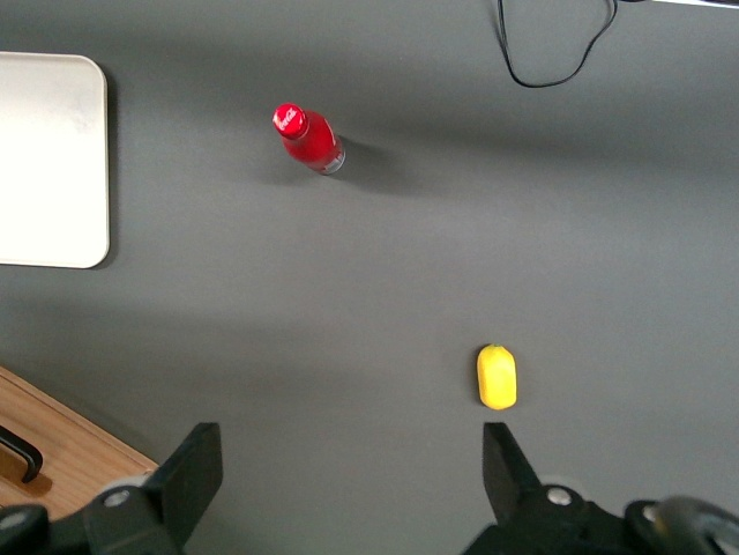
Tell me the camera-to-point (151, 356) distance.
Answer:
Roughly 60.3 centimetres from the viewpoint.
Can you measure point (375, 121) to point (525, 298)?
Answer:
I'd say 29.2 centimetres.
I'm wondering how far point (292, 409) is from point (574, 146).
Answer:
I get 49.2 centimetres.
